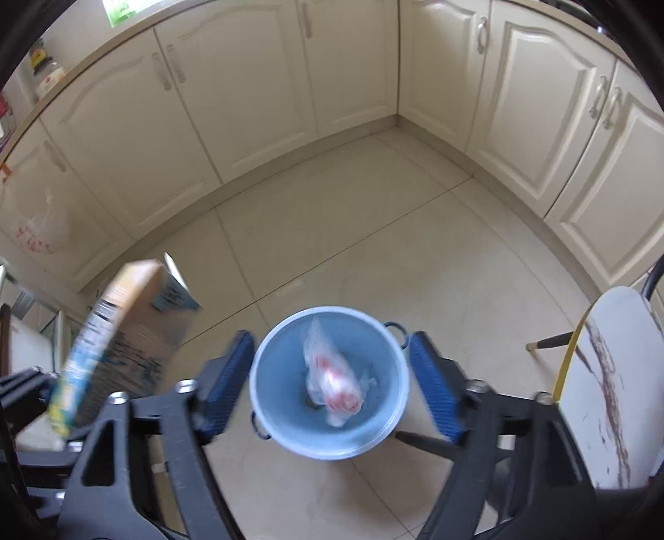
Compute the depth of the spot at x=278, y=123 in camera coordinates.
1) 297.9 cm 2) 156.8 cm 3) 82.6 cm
3) 82.6 cm
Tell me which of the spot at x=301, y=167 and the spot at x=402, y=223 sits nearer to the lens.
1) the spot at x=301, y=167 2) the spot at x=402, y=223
2) the spot at x=402, y=223
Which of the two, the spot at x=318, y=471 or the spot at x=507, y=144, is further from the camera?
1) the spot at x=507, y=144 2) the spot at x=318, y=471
1) the spot at x=507, y=144
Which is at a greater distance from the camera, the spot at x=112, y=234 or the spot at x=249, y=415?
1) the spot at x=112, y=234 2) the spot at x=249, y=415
1) the spot at x=112, y=234
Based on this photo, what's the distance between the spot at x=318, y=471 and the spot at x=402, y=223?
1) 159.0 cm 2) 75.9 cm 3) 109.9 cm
2) 75.9 cm
